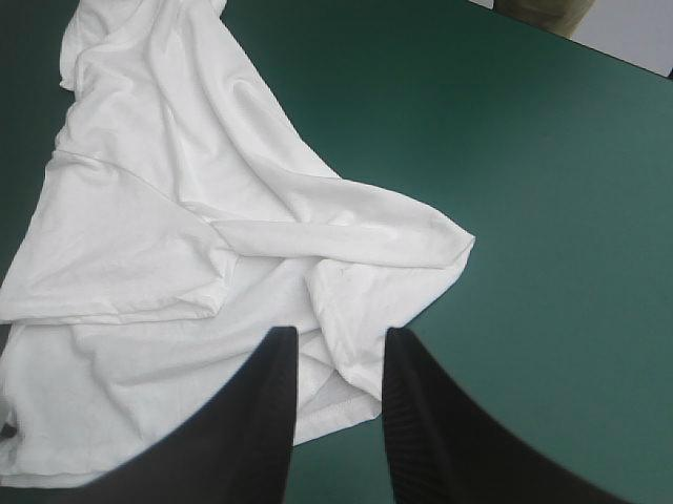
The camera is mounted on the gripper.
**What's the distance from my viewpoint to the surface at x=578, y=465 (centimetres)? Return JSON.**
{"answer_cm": 39.5}

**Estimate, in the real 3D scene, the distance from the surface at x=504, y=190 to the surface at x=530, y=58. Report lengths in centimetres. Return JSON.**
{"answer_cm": 17.6}

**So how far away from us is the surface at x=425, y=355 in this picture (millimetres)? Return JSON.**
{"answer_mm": 101}

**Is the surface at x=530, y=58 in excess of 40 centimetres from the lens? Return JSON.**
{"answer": true}

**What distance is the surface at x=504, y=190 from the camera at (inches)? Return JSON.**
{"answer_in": 19.7}

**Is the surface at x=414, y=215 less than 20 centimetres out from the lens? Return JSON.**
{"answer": false}

